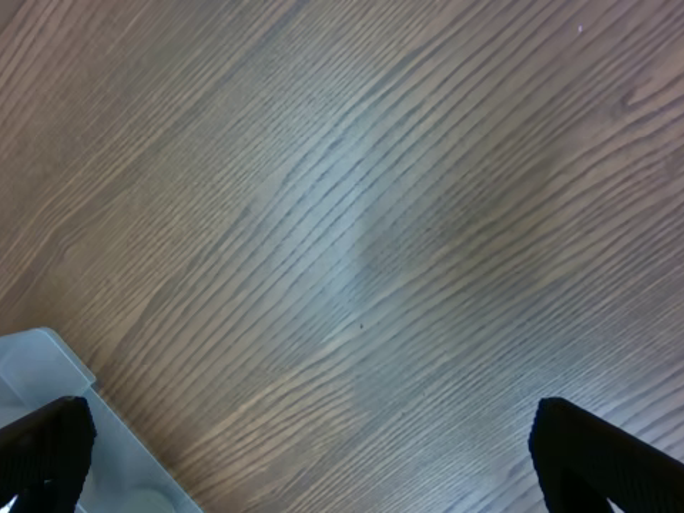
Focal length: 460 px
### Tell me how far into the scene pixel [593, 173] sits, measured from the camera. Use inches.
12.9

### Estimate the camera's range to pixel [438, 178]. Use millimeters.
340

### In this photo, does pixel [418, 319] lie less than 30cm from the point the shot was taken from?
Nope

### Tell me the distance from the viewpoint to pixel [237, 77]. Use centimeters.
34.6

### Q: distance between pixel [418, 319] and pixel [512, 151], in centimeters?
13.8

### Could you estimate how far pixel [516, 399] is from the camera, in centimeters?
35.3

